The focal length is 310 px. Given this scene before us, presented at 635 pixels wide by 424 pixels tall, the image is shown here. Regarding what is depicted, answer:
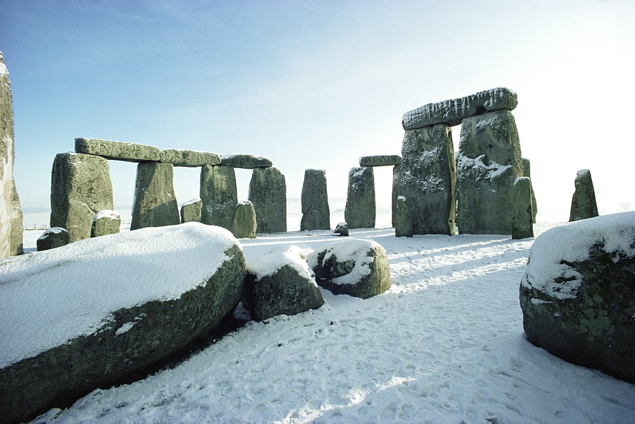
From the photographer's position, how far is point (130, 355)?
6.28 ft

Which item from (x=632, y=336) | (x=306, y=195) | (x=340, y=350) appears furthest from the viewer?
(x=306, y=195)

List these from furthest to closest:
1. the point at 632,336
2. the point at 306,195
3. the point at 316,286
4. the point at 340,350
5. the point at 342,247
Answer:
the point at 306,195 → the point at 342,247 → the point at 316,286 → the point at 340,350 → the point at 632,336

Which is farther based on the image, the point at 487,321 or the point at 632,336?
the point at 487,321

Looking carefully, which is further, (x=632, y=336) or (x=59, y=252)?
(x=59, y=252)

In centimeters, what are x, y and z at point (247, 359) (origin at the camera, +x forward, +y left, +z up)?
(220, 49, -105)

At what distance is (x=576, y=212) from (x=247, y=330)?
8.43 m

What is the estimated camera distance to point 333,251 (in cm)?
385

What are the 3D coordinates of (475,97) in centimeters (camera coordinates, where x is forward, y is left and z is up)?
(752, -383, 278)

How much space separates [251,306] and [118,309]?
1282mm

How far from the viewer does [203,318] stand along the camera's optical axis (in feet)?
7.59

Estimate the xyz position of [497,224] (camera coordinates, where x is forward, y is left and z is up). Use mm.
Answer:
(7156, -4161, -286)

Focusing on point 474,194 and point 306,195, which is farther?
point 306,195

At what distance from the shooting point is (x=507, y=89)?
7117mm

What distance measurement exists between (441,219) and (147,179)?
828cm

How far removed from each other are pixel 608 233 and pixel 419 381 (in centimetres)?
135

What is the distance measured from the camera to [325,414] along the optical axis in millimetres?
1600

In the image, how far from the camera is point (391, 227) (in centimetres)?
1130

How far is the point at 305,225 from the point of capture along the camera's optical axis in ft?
38.1

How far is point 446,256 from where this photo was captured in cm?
555

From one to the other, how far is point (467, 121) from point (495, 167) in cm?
137

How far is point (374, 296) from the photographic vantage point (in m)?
3.55

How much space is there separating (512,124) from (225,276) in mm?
7433
